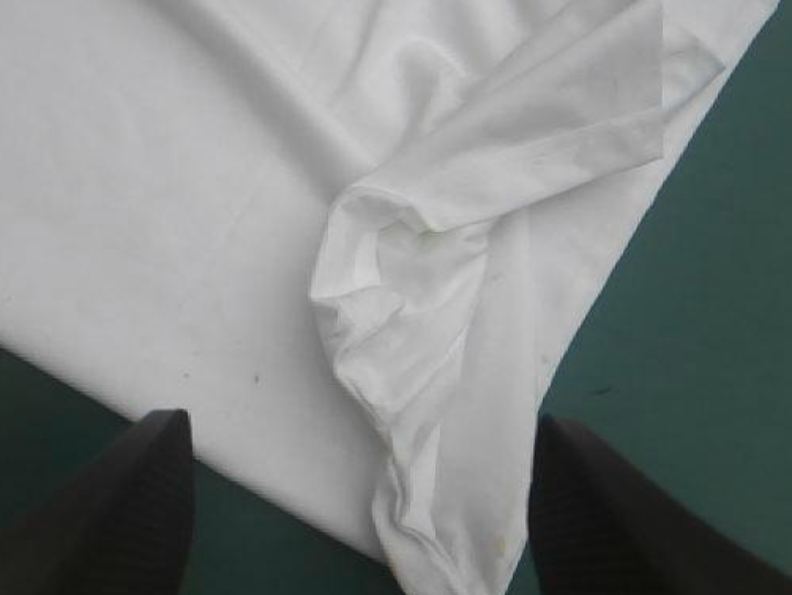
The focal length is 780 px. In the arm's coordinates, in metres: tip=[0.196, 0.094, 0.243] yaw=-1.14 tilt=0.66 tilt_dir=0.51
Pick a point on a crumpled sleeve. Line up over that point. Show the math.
Crumpled sleeve: pixel (481, 237)
Going straight down, the gripper lands at: (378, 485)
Error right in the picture ≈ 0.039 m
Error up in the picture ≈ 0.092 m
Picture right, in the arm's axes = (cos(yaw), sin(yaw)) = (cos(-1.14), sin(-1.14)) = (0.418, -0.909)
Picture up, in the arm's axes = (-sin(yaw), cos(yaw)) = (0.909, 0.418)
Move = error right * picture right + error up * picture up = 0.039 * (0.418, -0.909) + 0.092 * (0.909, 0.418) = (0.100, 0.003) m
New position = tip + move = (0.196, 0.094) + (0.100, 0.003) = (0.296, 0.097) m
Distance to move = sqrt(0.100^2 + 0.003^2) = 0.100 m
Lined up before the move (within 0.02 m)? 0.100 >= 0.02, so no
